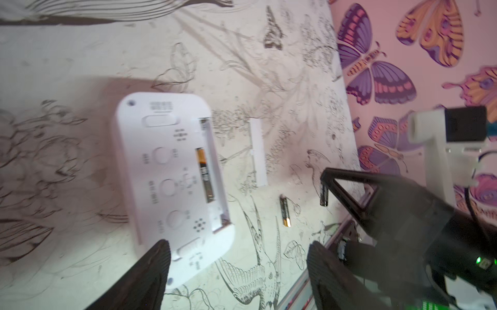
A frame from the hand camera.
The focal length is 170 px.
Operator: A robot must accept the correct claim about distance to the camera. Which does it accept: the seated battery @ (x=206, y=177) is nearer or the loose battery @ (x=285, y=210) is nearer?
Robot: the seated battery is nearer
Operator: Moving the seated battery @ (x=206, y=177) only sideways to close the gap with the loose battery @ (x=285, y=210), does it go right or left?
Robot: right
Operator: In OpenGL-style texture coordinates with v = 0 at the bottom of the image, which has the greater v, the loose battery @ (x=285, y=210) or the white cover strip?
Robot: the white cover strip
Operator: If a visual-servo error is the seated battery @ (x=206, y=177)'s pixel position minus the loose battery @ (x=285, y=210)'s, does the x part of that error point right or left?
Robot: left
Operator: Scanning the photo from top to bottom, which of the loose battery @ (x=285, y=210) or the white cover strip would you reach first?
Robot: the white cover strip
